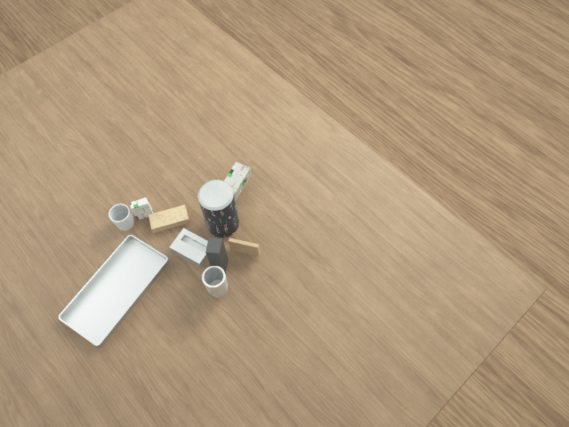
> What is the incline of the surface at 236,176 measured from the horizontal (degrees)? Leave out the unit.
0
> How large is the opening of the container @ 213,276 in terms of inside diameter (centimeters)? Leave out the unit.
3.6
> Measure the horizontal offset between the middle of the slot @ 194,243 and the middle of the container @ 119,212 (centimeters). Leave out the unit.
16.3
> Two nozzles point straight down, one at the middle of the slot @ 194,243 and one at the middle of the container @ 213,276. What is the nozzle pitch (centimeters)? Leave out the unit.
9.7
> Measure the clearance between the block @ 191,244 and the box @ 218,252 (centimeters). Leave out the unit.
1.2
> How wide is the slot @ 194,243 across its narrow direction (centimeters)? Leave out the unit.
1.4
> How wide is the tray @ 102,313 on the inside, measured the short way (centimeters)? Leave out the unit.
9.6
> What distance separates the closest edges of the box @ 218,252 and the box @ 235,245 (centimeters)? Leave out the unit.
2.1
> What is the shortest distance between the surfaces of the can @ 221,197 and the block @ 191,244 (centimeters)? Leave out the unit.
2.2
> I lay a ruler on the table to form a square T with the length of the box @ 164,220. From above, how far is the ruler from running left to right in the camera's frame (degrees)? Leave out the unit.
74
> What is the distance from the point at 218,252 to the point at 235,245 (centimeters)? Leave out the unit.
8.7
